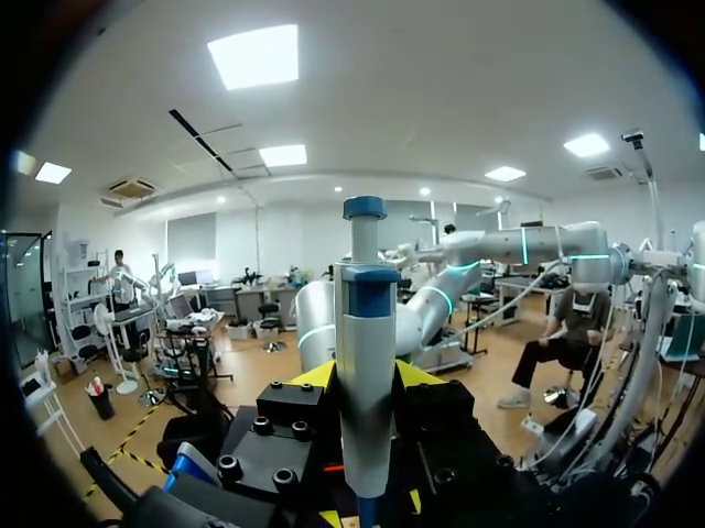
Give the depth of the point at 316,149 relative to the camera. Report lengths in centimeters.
268.3cm, roughly.
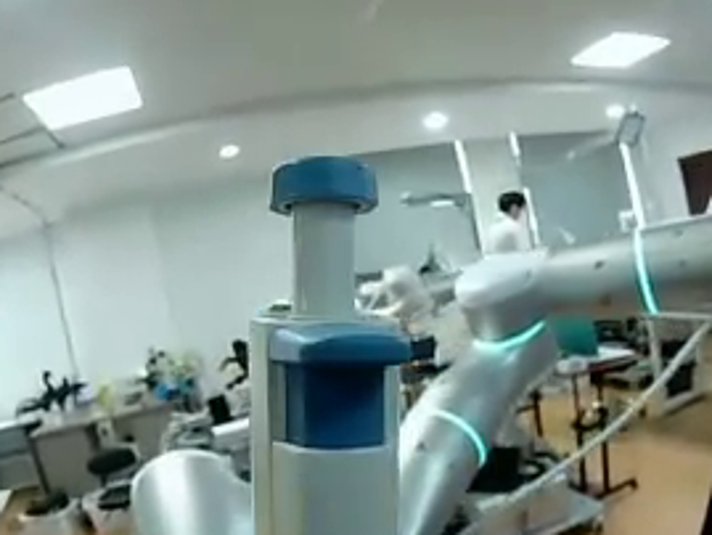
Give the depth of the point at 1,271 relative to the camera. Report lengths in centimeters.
467.8cm, roughly.
